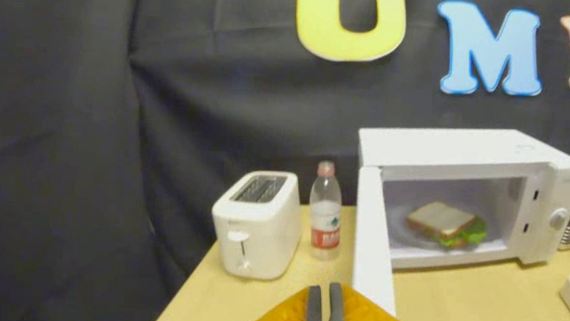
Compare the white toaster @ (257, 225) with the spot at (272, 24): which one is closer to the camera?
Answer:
white toaster @ (257, 225)
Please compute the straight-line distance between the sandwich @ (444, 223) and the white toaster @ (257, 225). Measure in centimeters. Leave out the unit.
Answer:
39.0
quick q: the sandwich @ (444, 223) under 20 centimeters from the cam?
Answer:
no
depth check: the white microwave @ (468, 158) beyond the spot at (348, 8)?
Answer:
no
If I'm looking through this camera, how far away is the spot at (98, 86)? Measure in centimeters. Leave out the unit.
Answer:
67.8
